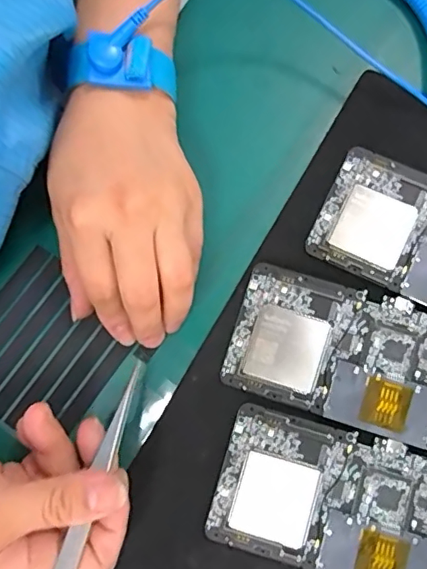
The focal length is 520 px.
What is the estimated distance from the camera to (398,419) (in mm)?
271

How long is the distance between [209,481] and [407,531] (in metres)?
0.108

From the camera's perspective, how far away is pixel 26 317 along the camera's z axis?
0.328 metres

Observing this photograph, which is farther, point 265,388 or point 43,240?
point 43,240

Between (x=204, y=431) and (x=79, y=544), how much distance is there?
8.0 cm

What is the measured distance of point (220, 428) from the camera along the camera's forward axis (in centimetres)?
29.2

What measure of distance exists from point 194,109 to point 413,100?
0.140 m

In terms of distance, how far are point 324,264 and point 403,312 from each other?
0.174 ft

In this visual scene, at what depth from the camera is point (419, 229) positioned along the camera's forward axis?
29.1cm

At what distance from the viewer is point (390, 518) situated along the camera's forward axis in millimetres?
262

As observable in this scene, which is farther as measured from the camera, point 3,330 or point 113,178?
point 3,330

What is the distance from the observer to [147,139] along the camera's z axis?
281mm

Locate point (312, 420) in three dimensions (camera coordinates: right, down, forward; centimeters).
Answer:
(5.5, 7.5, 28.1)

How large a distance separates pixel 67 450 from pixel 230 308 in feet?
0.371

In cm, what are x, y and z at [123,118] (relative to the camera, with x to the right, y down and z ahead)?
(-4.5, -8.6, 28.2)

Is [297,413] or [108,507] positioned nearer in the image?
[108,507]

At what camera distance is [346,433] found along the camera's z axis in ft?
0.904

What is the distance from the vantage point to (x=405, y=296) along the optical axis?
284 millimetres

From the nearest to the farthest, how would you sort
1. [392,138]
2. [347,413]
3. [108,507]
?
[108,507]
[347,413]
[392,138]

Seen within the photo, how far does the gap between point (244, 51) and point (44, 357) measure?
9.04 inches

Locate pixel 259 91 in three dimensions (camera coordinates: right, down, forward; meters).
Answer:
(0.032, -0.128, 0.346)

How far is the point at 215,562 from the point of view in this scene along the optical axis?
275 mm

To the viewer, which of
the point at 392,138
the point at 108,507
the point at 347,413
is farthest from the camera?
the point at 392,138
